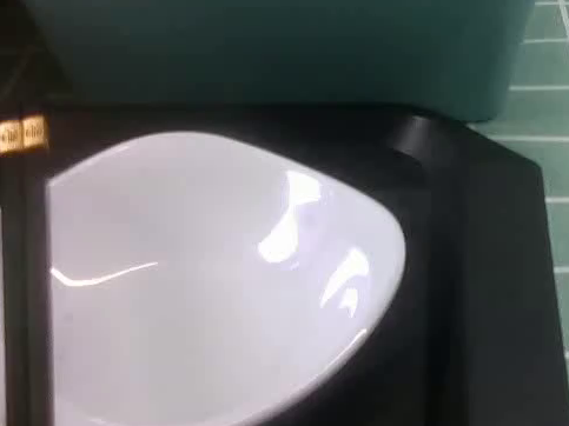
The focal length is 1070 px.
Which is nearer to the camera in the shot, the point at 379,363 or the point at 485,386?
the point at 485,386

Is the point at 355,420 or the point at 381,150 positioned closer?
the point at 355,420

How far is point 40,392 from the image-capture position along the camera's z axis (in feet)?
0.899

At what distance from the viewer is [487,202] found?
0.315m

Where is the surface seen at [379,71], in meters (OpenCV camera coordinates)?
(0.036, -0.054, 0.403)

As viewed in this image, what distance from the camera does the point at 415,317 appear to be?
0.325 m

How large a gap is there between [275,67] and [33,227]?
0.130m

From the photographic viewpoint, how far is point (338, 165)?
39.1 centimetres

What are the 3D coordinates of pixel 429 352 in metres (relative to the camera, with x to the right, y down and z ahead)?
(0.042, 0.041, 0.312)

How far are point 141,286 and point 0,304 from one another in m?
0.039

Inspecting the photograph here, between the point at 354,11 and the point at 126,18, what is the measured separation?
0.263ft

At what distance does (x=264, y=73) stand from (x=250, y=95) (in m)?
0.014

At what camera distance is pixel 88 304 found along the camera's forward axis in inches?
13.10

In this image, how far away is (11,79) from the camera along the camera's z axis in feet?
1.540

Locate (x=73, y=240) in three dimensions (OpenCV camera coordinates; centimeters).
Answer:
(-6.3, 0.9, 34.4)

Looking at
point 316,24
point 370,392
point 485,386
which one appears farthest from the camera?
point 316,24

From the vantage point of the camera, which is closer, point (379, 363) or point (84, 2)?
point (379, 363)

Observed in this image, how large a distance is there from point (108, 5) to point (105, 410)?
6.19 inches

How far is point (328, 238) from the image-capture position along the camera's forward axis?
12.46 inches

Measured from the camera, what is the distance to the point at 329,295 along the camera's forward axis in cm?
30.1

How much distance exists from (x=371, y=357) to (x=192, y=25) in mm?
147

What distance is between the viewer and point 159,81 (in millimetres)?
421

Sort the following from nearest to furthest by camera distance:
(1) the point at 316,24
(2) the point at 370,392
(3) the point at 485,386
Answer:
(3) the point at 485,386 < (2) the point at 370,392 < (1) the point at 316,24
